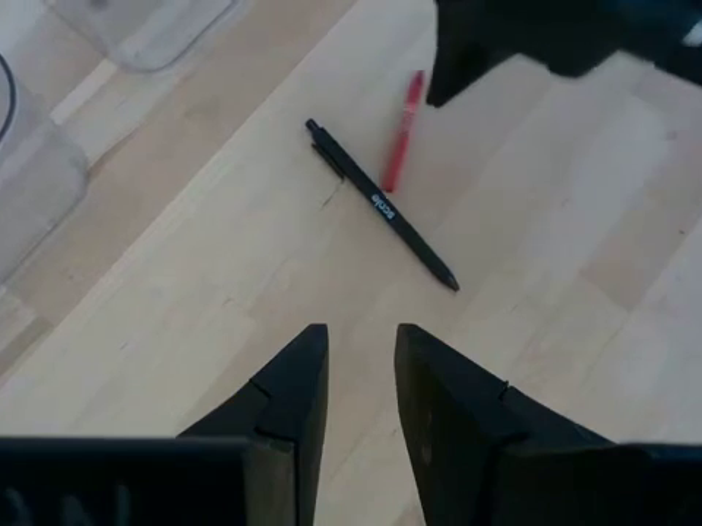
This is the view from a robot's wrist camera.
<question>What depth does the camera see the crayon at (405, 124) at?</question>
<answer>Approximately 323 millimeters.</answer>
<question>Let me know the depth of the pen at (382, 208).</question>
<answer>About 309 millimeters.</answer>
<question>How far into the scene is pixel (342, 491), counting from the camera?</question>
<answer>Around 292 millimeters.</answer>
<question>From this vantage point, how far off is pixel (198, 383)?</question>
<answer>Depth: 285 millimeters.</answer>
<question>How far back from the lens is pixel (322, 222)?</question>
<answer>Close to 308 millimeters.</answer>
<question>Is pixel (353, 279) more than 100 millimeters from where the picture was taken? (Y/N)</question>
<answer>Y.</answer>
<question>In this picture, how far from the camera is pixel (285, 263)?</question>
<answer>Depth: 301 millimeters.</answer>
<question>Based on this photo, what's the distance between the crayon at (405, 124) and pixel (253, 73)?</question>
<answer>Roughly 107 millimeters.</answer>
